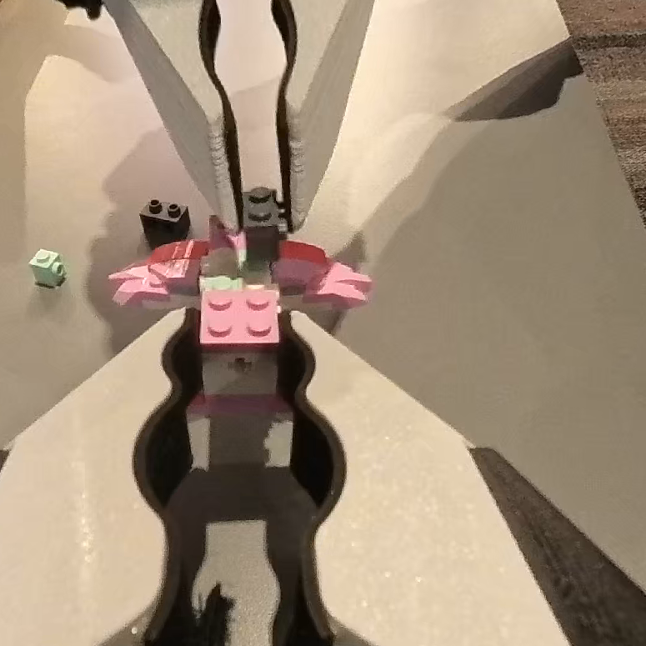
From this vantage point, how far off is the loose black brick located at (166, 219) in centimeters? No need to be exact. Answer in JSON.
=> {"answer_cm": 25}
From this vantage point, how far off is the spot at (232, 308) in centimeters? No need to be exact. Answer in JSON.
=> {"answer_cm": 14}
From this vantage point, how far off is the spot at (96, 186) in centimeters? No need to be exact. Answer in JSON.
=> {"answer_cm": 28}
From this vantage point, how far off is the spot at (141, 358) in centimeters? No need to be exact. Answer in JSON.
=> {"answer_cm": 11}
